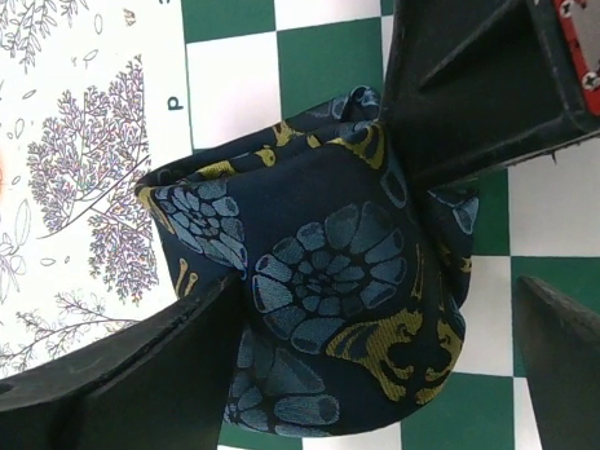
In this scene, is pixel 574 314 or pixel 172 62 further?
pixel 172 62

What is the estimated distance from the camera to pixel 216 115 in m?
0.202

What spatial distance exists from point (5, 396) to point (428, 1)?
10.4 centimetres

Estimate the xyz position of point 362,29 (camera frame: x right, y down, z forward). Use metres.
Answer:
(0.020, -0.061, 0.173)

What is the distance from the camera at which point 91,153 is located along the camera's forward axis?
0.233 meters

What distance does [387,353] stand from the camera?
0.124 m

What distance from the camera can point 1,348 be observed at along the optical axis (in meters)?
0.272

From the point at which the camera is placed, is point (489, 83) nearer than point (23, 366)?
Yes

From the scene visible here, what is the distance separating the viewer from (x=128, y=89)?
221 mm

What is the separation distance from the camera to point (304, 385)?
5.14 inches

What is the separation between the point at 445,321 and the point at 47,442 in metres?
0.085

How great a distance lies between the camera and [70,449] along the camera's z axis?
0.073 m

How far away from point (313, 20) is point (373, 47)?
23mm

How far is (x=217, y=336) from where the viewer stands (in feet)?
0.423

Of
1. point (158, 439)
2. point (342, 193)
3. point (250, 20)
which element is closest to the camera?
point (158, 439)

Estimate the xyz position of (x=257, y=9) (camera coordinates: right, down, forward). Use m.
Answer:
(-0.014, -0.072, 0.190)

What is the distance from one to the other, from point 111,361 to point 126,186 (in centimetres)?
14.3

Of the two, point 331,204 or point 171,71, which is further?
point 171,71

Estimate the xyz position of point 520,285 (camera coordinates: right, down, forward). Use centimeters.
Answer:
(5.9, 1.6, 14.3)

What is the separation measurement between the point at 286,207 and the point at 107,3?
0.474ft

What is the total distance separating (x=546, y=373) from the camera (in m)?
0.117

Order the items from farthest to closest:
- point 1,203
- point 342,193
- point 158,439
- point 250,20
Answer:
point 1,203 → point 250,20 → point 342,193 → point 158,439

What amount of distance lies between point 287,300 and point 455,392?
0.077m
